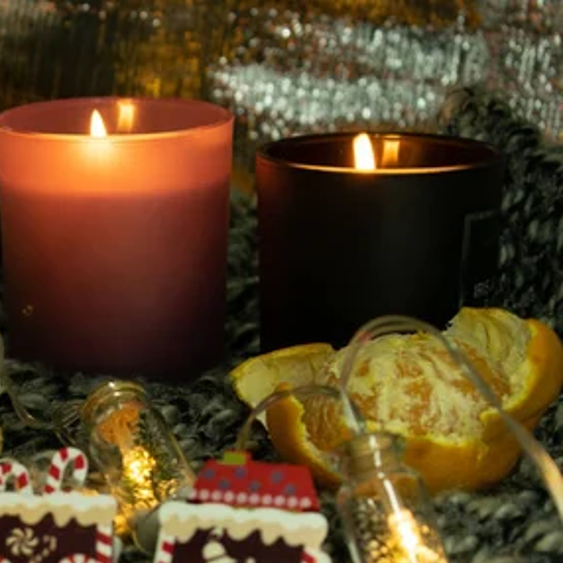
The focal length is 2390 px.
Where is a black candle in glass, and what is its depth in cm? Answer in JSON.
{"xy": [373, 231], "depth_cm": 68.6}
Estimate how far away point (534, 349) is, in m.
0.640
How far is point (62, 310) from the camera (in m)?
0.730
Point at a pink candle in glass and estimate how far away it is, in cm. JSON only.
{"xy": [115, 233], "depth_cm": 71.6}
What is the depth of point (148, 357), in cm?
72.9
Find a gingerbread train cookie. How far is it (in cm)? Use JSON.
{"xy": [34, 532], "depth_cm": 59.1}
